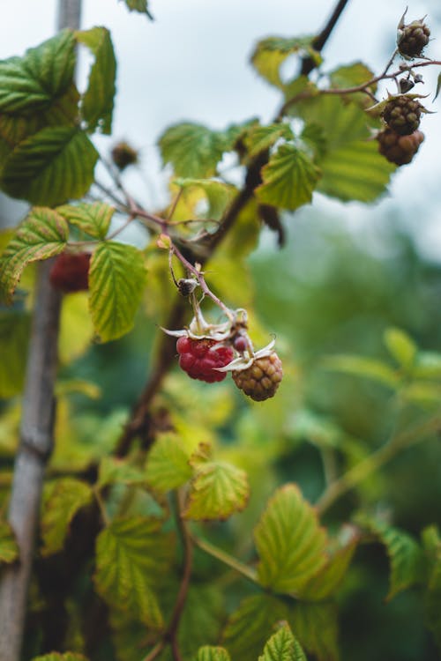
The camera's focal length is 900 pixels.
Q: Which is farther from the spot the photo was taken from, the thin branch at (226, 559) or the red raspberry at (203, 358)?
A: The thin branch is the farther one.
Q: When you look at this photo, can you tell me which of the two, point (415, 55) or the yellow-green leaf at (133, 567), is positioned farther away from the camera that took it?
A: The yellow-green leaf at (133, 567), I'd say.
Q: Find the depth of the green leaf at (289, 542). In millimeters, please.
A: 418 mm or so.
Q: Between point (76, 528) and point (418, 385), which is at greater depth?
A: The more distant is point (418, 385).
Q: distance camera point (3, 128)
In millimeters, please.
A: Maybe 378 mm.
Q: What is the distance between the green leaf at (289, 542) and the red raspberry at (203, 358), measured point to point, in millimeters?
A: 133 mm
